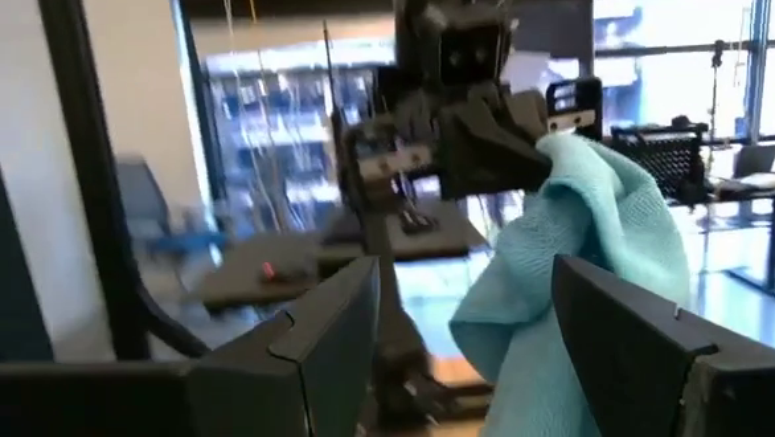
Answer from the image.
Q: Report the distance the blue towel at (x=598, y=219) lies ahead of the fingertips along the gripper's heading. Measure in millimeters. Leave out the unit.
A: 62
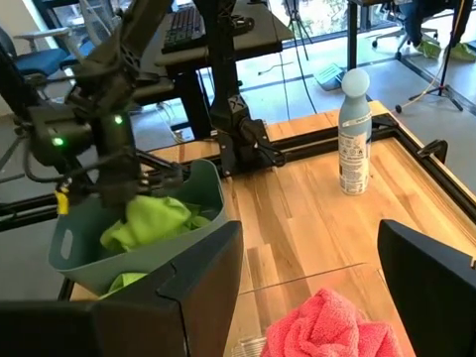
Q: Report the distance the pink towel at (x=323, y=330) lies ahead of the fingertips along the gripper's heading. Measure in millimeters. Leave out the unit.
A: 198
